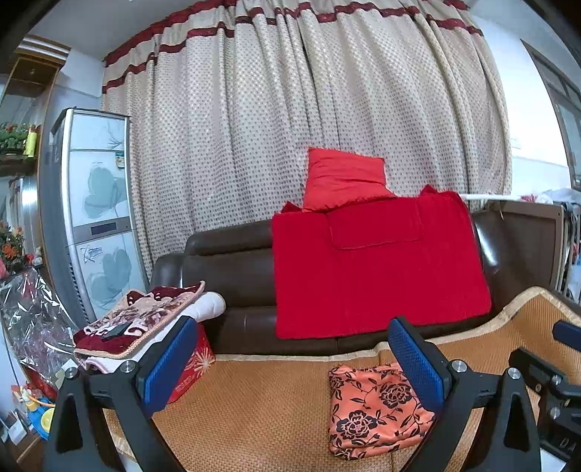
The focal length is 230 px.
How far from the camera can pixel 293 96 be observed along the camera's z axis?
107.1 centimetres

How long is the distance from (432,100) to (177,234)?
5.398ft

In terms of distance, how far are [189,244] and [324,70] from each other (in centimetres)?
119.8

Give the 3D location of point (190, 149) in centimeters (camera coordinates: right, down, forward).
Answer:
(-53.6, -47.8, 111.2)

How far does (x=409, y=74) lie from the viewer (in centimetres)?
93.7

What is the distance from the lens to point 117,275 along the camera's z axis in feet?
3.286

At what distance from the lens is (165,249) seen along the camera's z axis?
1.218 metres

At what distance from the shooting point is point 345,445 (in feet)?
0.970

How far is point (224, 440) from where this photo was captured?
0.363 m

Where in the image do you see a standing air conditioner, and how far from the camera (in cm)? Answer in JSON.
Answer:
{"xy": [97, 204], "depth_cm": 90.0}

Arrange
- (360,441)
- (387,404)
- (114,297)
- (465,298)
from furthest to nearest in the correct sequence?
(114,297) → (465,298) → (387,404) → (360,441)

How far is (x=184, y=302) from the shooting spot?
0.663 metres

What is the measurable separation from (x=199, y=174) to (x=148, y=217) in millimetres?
425

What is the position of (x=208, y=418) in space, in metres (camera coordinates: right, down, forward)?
(-0.217, 0.472, 0.437)

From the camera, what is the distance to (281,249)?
0.913m

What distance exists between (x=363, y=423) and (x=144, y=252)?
1371 millimetres

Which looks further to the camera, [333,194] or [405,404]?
[333,194]
